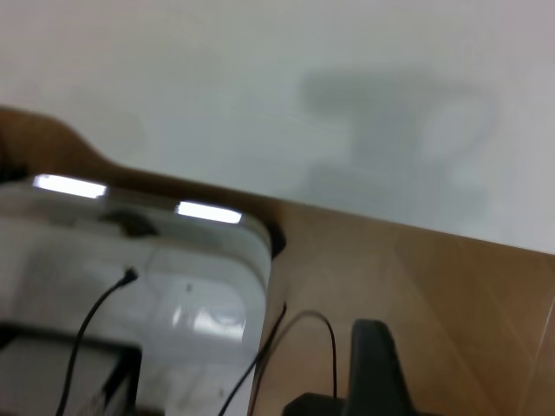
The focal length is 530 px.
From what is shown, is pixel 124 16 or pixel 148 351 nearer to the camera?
pixel 124 16

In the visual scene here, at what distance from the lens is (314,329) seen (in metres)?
0.647

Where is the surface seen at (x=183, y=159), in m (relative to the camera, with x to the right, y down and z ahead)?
(-0.070, -0.041, 0.412)

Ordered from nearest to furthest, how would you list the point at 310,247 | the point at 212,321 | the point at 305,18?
the point at 305,18 < the point at 212,321 < the point at 310,247

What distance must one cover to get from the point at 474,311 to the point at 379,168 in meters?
0.321

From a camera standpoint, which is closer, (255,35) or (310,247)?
(255,35)

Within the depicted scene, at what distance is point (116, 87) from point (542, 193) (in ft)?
1.105

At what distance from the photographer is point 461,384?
0.661m

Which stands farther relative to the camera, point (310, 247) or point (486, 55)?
point (310, 247)

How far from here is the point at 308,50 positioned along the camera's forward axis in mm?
393

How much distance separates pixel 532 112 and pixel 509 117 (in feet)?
0.057

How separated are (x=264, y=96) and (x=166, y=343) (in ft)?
0.717

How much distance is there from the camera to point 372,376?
0.097 m

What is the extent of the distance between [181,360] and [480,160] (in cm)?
29.0

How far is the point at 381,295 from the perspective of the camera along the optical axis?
638mm

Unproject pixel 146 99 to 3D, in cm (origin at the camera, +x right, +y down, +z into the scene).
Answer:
(-9.6, -8.6, 40.3)

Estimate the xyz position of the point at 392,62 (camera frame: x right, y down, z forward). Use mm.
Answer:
(89, -111, 393)

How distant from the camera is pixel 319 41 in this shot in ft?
1.283

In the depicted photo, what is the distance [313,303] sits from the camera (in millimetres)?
640

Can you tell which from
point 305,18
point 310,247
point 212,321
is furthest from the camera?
point 310,247

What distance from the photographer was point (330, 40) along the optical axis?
0.391m

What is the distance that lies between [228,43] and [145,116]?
84 mm

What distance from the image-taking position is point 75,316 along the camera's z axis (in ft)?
1.427
